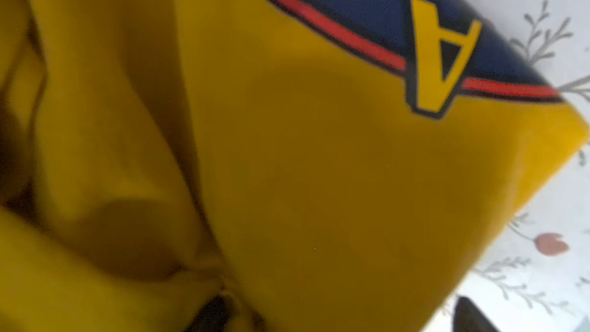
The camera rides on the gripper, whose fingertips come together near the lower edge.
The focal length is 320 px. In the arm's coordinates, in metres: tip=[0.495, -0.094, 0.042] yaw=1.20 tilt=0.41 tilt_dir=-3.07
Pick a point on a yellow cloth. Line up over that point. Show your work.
Yellow cloth: at (67, 85)
Going straight down, the gripper lands at: (347, 274)
Offset right in the picture ≈ -0.073 m
Offset up in the picture ≈ 0.063 m
Picture right, in the arm's axes = (cos(yaw), sin(yaw)) = (cos(1.20), sin(1.20)) = (0.362, 0.932)
Picture up, in the arm's axes = (-sin(yaw), cos(yaw)) = (-0.932, 0.362)
Move = offset right × picture right + offset up × picture up = -0.073 × (0.362, 0.932) + 0.063 × (-0.932, 0.362) = (-0.085, -0.045) m
New position = tip + move = (0.495, -0.094) + (-0.085, -0.045) = (0.410, -0.139) m
Distance to move = √((-0.085)² + (-0.045)²) = 0.096 m
Lined up before moving (within 0.02 m)? 0.096 ≥ 0.02, so no
